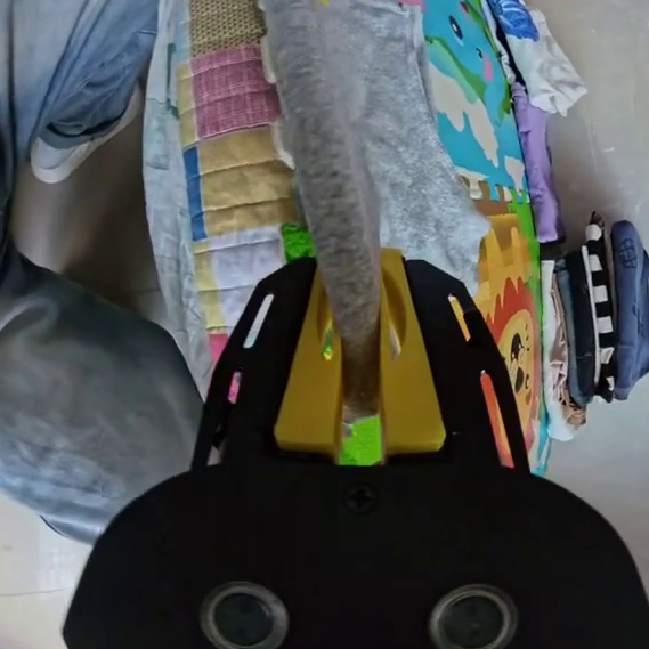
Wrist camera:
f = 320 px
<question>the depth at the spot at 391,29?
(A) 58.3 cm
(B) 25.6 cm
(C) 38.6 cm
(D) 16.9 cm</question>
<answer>(B) 25.6 cm</answer>
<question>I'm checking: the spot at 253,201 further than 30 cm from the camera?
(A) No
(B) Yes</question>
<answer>(A) No</answer>
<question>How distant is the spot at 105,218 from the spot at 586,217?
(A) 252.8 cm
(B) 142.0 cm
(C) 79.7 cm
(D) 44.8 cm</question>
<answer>(B) 142.0 cm</answer>
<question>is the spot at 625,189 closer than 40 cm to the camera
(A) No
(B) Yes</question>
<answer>(A) No</answer>
